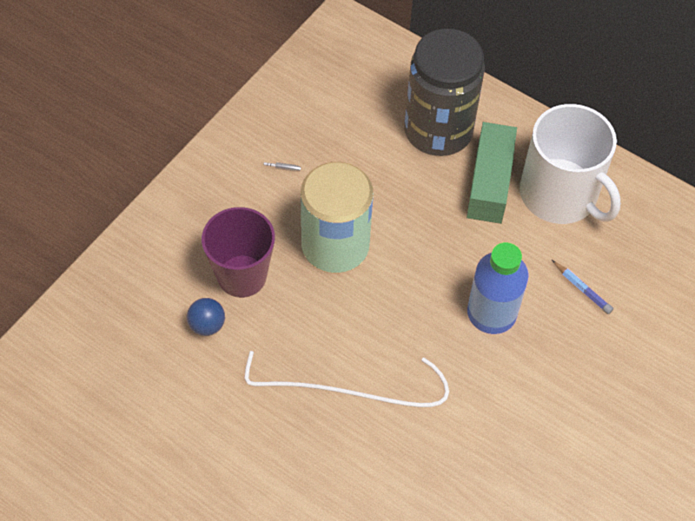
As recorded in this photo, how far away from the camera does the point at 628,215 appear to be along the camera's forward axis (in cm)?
140.1

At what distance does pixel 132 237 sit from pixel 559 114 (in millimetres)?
481

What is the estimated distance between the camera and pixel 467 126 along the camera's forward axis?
139.9 centimetres

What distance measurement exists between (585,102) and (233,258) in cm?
65.8

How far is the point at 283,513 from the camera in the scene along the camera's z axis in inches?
47.92

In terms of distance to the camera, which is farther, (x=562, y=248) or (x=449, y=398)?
(x=562, y=248)

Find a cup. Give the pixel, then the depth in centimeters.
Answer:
(239,247), 134.8 centimeters

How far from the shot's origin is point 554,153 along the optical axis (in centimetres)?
142.2

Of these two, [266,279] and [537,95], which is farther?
[537,95]

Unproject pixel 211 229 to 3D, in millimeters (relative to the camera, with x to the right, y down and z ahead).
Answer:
(-140, -32, 1298)

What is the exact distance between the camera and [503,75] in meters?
1.84

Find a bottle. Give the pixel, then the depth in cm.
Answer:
[498, 289], 124.8 cm

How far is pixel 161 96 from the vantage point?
8.169ft

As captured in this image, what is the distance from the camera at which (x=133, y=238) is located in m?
1.37

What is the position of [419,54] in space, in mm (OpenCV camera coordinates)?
(76, -219, 1336)

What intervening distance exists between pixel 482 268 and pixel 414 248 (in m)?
0.13

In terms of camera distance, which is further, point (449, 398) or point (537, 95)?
point (537, 95)

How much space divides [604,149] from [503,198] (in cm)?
12.2

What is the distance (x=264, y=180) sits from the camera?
1414 millimetres
